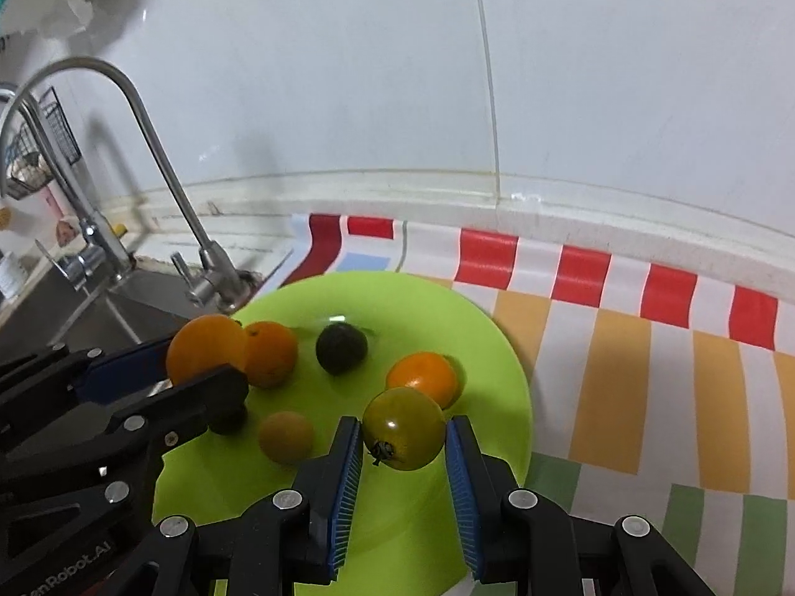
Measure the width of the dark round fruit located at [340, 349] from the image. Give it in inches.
About 1.2 inches.

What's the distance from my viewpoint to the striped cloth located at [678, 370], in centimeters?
About 18.5 centimeters.

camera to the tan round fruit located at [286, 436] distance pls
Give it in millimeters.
About 177 millimeters.

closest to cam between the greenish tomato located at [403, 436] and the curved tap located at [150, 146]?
The greenish tomato.

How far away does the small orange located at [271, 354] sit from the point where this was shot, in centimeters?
About 21.1 centimeters.

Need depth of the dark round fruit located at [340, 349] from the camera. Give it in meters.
About 0.212 meters.

